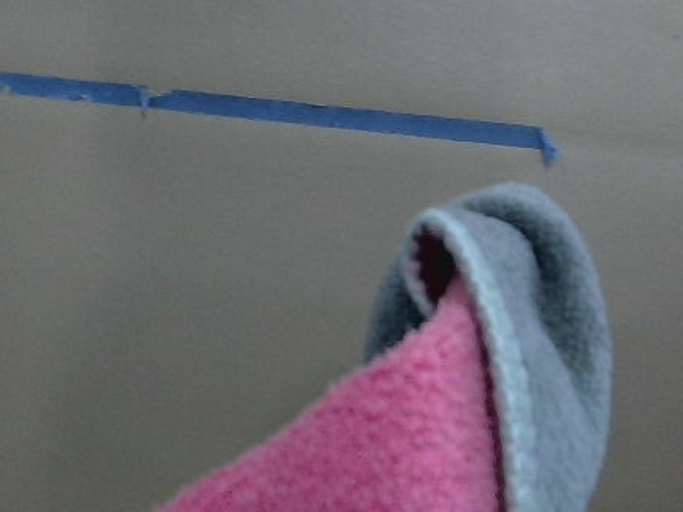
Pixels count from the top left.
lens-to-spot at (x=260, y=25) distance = 32.4 cm
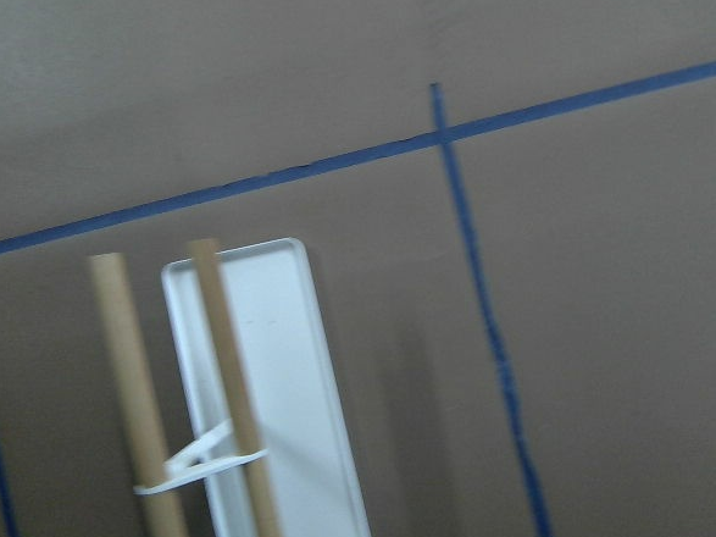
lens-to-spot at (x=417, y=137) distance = 40.1 cm
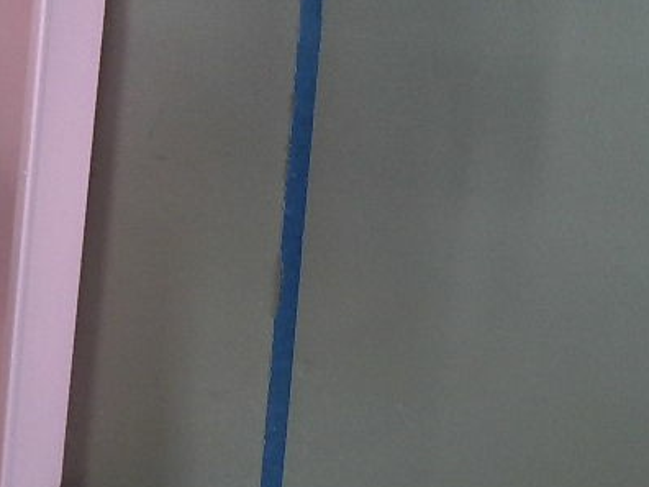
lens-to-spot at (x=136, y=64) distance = 33.6 cm
